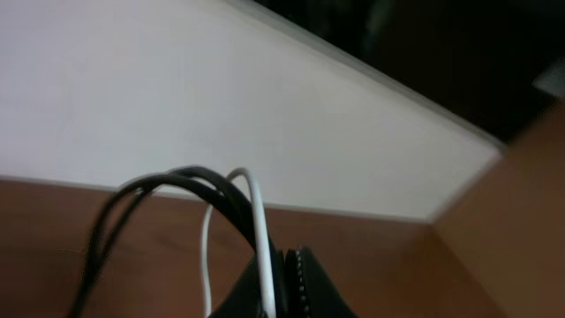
The spot at pixel (41,283) or the spot at pixel (330,266), which one's closer?
Answer:
spot at pixel (41,283)
Work out which of the spot at pixel (325,69) and the spot at pixel (455,200) is closer to the camera.
Answer:
spot at pixel (325,69)
Give me the depth of the spot at pixel (406,170). Use meters. Leave out the unit.
Answer:
0.83
Q: distance between the spot at pixel (348,230) and the spot at pixel (330,266) (meters)? Leave out the unit.
Answer:
0.17
Can you estimate how far the spot at pixel (366,141) is from the spot at pixel (41,283) (meters)? Leave out the unit.
Answer:
0.63
The spot at pixel (348,230) is how far from the camera (meters)? Leave out the unit.
Answer:
0.80
What distance is the spot at pixel (366,141) from the camera at (meters)? Leave out the unit.
Answer:
0.68
